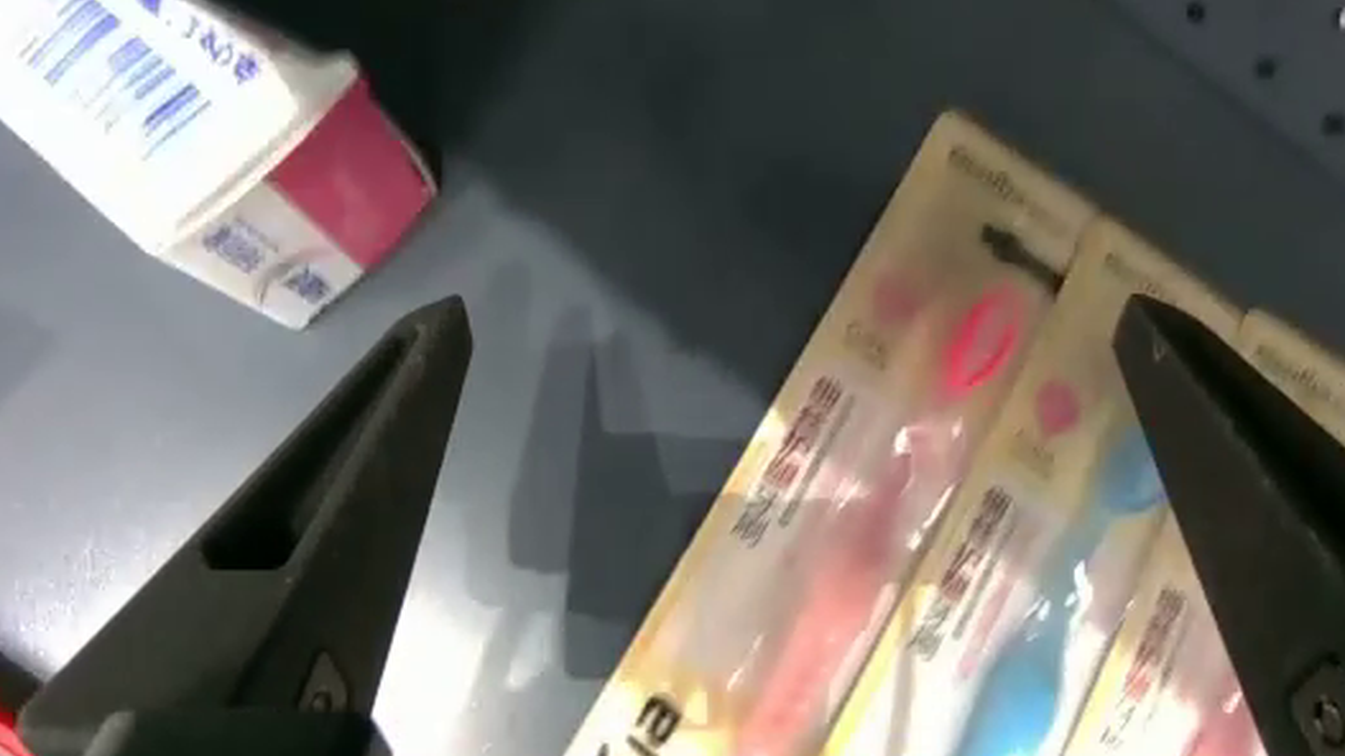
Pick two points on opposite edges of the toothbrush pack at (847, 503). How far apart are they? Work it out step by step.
Real span ~ 4.5 cm
Endpoints: (749, 446), (918, 545)
Span in the image = sqrt((918 - 749)**2 + (545 - 446)**2) = 196 px
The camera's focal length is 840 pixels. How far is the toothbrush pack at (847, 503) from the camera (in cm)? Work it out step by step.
Distance = focal length * real span / span in the image = 840 * 4.5 / 196 = 19.3 cm
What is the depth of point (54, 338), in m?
0.173
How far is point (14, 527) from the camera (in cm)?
16.9
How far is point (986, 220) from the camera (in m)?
0.213
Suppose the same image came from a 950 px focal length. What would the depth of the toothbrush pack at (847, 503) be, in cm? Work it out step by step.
Distance = focal length * real span / span in the image = 950 * 4.5 / 196 = 21.8 cm
